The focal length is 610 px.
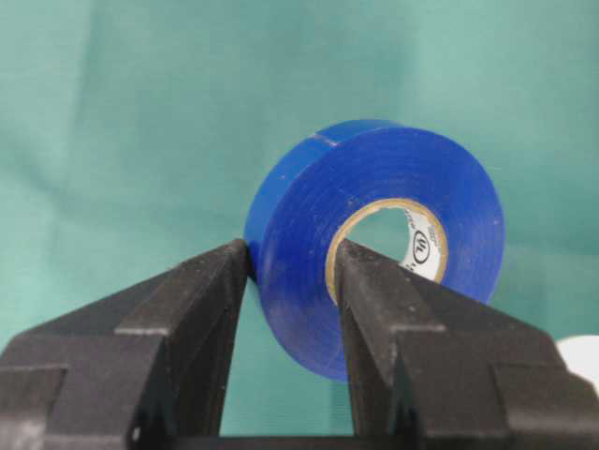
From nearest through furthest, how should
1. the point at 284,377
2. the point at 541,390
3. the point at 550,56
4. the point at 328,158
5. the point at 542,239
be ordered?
the point at 541,390, the point at 328,158, the point at 284,377, the point at 542,239, the point at 550,56

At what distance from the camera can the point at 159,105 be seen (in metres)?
0.238

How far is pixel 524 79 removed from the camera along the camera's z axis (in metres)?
0.275

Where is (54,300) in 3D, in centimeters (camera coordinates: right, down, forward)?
(-8.5, 2.3, 21.4)

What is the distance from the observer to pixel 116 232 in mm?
223

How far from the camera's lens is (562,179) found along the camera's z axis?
26.2 cm

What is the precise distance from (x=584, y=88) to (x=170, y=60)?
18.7cm

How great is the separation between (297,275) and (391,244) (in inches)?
4.15

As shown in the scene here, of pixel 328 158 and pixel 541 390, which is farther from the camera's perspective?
pixel 328 158

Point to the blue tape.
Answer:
[374, 244]

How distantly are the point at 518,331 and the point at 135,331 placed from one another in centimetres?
5.5

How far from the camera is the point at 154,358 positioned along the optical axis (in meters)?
0.084

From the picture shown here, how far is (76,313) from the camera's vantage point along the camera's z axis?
95mm

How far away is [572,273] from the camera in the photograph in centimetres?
25.0

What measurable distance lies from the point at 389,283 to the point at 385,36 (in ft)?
0.602

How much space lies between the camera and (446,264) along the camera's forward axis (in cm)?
15.6

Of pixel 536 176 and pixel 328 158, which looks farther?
pixel 536 176

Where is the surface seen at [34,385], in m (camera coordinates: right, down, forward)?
(-0.034, 0.020, 0.078)
